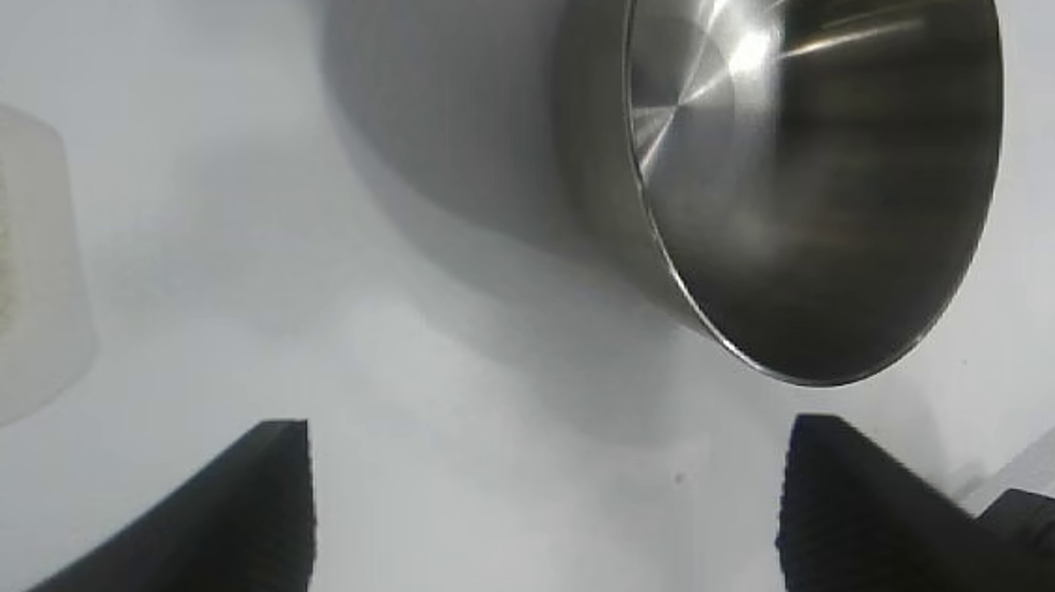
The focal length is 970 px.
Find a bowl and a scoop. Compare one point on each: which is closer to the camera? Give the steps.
Bowl: pixel (810, 96), depth ≈ 42.0 cm
Scoop: pixel (4, 304), depth ≈ 27.8 cm
Depths: 27.8 < 42.0
Closer: scoop
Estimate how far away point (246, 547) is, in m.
0.10
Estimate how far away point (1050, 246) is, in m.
0.65
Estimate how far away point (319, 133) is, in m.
0.33
